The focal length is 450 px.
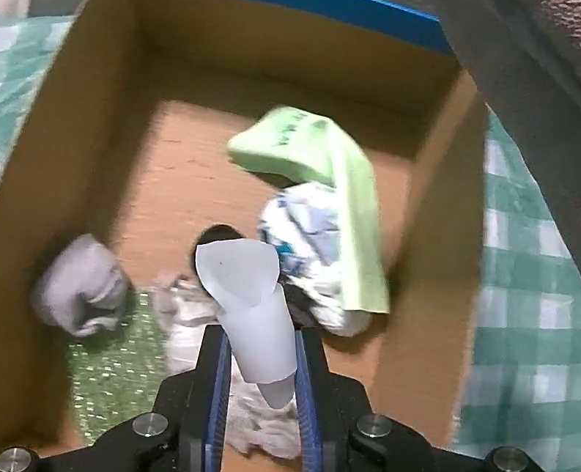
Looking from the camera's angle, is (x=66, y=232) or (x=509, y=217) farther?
(x=509, y=217)

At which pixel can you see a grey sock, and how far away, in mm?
[81, 293], 226 mm

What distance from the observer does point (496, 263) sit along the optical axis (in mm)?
312

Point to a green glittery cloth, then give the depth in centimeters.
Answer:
(114, 366), 25.2 centimeters

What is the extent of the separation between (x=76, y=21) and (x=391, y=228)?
0.237 m

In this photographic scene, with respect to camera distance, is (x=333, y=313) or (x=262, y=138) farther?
(x=262, y=138)

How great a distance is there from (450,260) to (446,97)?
11.2 cm

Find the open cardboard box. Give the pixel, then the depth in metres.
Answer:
[437, 308], 0.222 metres

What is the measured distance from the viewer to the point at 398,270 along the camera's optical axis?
294mm

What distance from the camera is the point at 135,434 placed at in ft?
0.245

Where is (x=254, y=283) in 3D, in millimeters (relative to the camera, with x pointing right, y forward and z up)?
(-9, 110, -12)

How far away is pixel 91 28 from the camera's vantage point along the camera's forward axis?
21.8cm

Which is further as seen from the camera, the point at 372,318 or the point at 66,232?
the point at 372,318

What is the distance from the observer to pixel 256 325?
10.9cm

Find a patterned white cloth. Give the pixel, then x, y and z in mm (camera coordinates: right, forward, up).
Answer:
[305, 234], at (8, 254, 1)

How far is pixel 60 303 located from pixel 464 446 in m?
0.282

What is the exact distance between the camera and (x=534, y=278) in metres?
0.313

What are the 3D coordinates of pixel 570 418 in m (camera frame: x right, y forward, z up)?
(0.230, 0.293, -0.148)

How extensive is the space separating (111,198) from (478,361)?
0.923 feet

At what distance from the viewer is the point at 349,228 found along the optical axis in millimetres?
245

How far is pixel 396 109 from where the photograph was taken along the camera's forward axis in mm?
317
